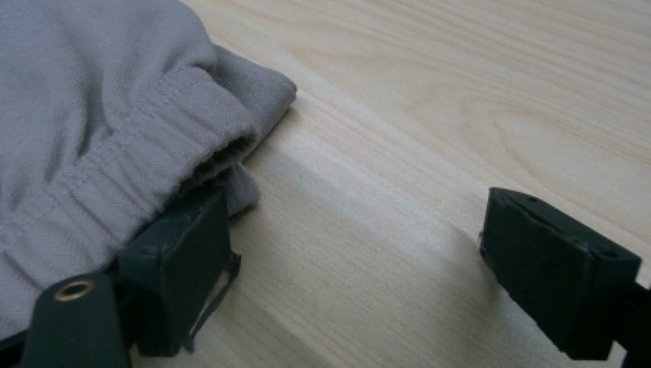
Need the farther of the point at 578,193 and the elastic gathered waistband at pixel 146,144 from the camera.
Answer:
point at 578,193
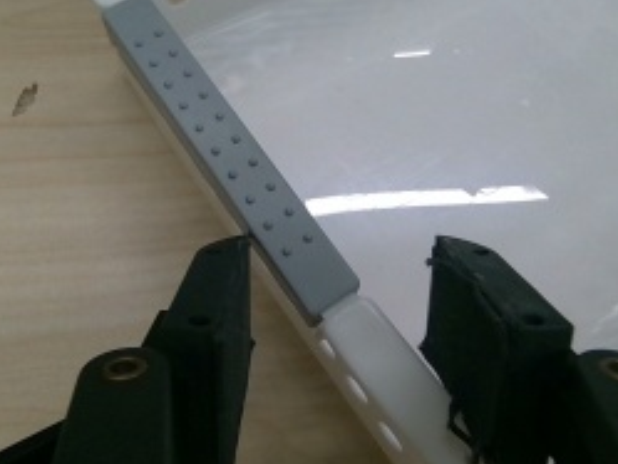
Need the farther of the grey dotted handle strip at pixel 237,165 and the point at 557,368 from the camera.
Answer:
grey dotted handle strip at pixel 237,165
